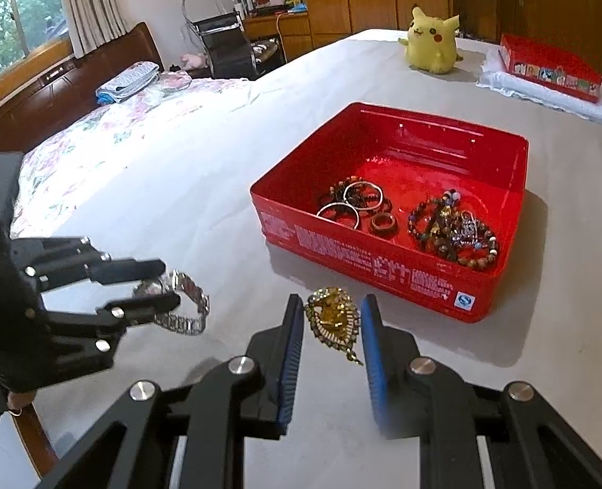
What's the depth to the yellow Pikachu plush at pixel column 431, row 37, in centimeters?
57.4 centimeters
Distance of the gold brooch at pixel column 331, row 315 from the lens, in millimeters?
121 millimeters
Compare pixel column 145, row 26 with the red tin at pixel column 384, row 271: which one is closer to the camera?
The red tin at pixel column 384, row 271
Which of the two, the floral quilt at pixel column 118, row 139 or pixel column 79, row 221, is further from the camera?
The floral quilt at pixel column 118, row 139
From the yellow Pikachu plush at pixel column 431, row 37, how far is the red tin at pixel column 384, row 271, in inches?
23.9 inches
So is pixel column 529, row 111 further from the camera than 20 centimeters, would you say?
Yes
